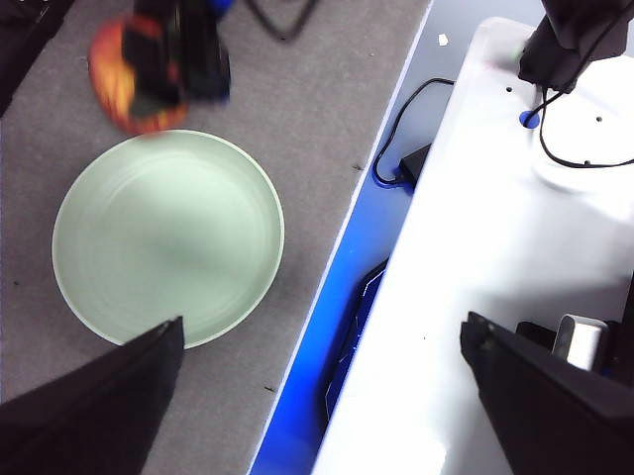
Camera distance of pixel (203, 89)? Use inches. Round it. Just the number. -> 14
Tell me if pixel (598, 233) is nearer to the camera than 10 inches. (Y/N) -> N
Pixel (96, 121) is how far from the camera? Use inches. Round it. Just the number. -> 18
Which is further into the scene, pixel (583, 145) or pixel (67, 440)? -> pixel (583, 145)
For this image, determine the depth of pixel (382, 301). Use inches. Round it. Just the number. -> 16
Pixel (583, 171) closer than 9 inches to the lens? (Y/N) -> N
